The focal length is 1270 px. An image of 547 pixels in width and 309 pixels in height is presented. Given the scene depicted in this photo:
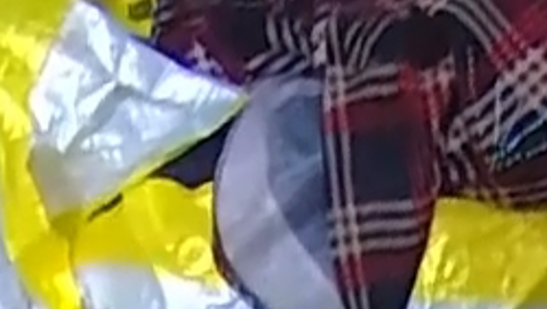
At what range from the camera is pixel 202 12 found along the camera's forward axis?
62.0 cm

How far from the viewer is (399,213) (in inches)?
22.10

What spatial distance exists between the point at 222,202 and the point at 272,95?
0.202 feet

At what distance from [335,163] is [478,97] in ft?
0.229

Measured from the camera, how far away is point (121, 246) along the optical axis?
2.026ft

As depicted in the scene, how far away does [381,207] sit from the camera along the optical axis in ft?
1.837

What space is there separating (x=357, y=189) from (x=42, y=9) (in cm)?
15.7

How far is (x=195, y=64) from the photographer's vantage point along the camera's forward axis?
58.9 centimetres

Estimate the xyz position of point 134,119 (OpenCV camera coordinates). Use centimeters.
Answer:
(-6.3, -1.6, 57.7)

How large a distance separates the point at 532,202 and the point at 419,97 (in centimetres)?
7.5

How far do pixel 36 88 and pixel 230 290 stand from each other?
12.4cm

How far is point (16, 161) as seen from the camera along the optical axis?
0.553 meters

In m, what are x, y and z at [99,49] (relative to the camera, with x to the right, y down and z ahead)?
(-0.076, -0.046, 0.554)

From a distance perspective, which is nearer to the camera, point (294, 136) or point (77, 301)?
point (294, 136)

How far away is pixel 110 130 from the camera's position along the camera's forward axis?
58.2 centimetres

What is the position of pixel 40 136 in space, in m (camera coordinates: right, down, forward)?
(-0.101, -0.008, 0.554)

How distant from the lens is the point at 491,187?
564mm

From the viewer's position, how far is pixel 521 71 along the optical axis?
55.9cm

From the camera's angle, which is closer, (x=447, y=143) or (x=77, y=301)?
(x=447, y=143)

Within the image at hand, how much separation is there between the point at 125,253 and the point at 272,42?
0.124m
